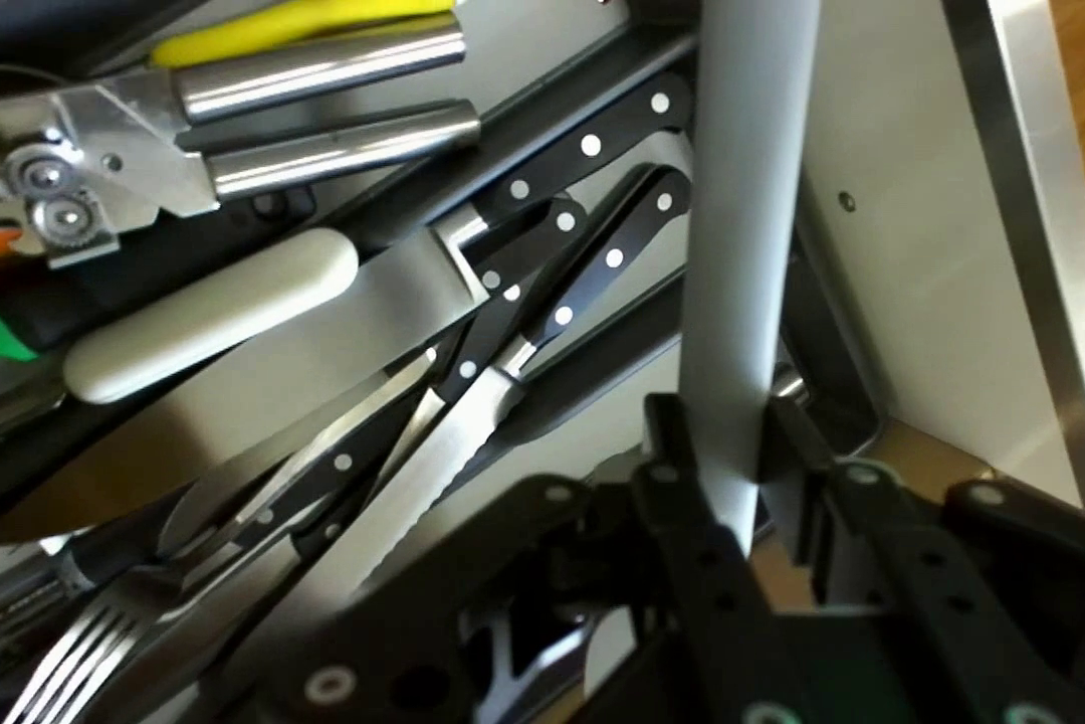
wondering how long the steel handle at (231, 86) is About 3.9 inches.
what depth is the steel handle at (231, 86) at About 9.6 inches.
